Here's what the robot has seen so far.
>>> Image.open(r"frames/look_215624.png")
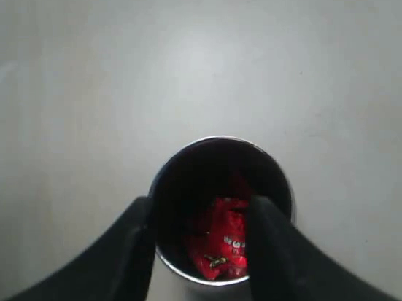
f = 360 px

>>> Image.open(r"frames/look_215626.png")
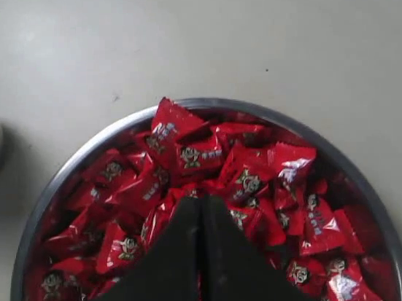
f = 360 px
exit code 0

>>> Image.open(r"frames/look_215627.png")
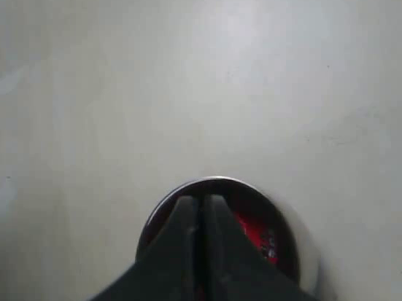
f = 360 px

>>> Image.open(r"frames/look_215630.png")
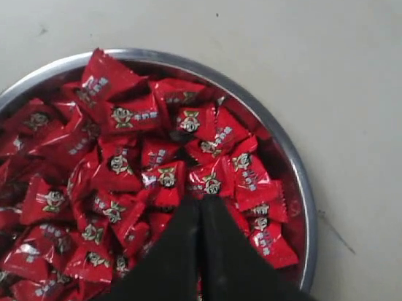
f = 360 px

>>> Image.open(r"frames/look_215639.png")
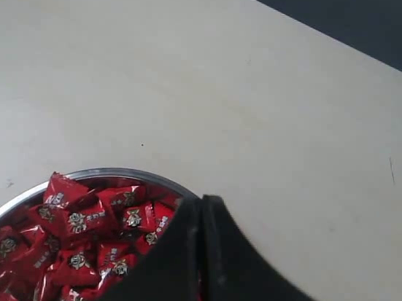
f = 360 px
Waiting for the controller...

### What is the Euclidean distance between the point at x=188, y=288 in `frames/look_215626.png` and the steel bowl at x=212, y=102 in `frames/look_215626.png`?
18.2 cm.

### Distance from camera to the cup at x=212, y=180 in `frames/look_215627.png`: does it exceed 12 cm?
Yes.

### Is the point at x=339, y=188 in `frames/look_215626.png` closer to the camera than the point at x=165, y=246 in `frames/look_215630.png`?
No.

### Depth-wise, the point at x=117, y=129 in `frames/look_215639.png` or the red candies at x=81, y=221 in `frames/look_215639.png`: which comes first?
The red candies at x=81, y=221 in `frames/look_215639.png`.

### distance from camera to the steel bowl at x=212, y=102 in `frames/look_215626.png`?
24.1 cm.

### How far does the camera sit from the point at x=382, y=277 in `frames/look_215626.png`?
21.5 cm.

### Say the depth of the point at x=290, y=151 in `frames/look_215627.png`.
22.4 cm.

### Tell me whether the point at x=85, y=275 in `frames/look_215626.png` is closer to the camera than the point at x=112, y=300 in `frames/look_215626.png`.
No.

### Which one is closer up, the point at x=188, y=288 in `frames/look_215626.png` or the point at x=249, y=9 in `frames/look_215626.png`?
The point at x=188, y=288 in `frames/look_215626.png`.

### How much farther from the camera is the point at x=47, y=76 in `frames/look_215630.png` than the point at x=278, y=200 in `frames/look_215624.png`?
4.1 cm.

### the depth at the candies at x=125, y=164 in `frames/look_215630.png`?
22.0 cm.

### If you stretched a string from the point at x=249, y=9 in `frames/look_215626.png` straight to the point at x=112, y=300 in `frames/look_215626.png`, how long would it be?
27.6 cm.

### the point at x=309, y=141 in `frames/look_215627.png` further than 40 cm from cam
No.

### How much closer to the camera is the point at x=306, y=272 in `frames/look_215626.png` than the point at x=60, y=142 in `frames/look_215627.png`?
6.0 cm.

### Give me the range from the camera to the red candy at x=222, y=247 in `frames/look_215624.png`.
18.4 cm.

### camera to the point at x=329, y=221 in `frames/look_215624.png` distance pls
22.5 cm.

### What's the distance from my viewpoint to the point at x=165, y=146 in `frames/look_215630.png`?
24.2 cm.

